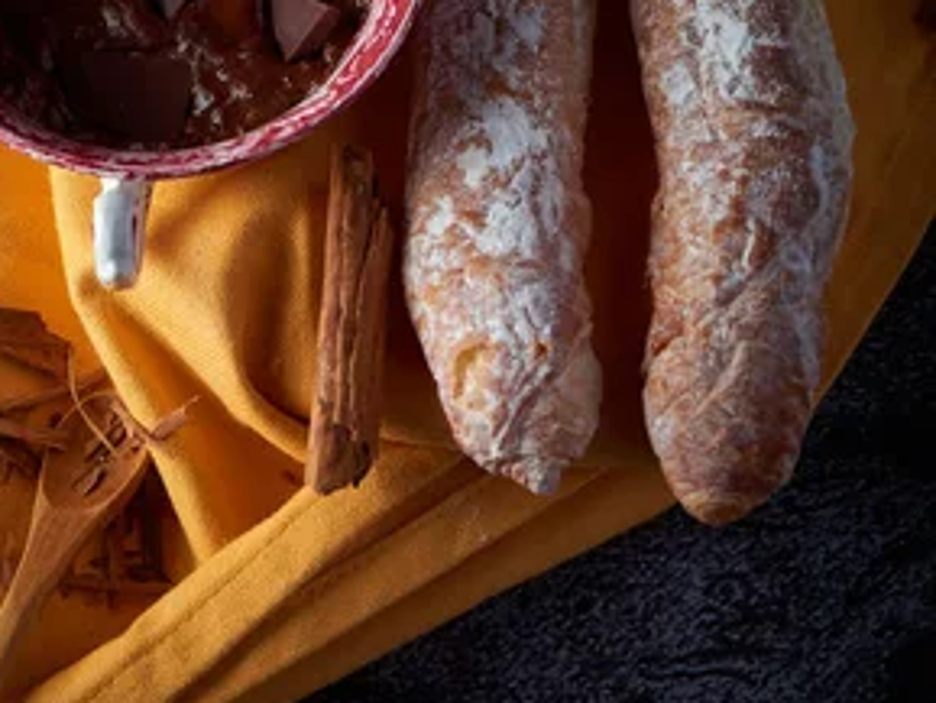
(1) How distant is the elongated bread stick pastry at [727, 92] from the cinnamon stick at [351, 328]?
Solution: 3.2 inches.
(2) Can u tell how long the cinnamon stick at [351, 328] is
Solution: 2.5 inches.
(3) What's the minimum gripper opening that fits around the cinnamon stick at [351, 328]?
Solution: 0.5 inches.
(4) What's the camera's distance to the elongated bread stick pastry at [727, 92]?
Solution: 18.0 inches.
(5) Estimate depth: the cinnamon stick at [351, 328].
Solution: 18.1 inches.
